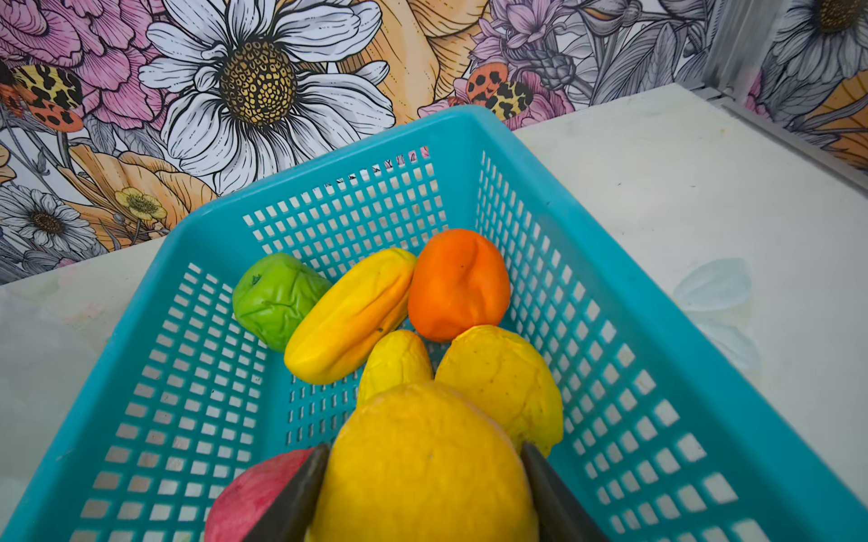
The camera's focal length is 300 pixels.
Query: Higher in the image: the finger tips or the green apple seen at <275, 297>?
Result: The green apple seen at <275, 297> is higher in the image.
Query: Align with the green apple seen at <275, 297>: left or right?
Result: The green apple seen at <275, 297>? left.
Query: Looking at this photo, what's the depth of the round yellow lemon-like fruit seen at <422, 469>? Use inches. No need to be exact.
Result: That's 3 inches.
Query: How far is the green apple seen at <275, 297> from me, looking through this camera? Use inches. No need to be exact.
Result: 9 inches from the camera.
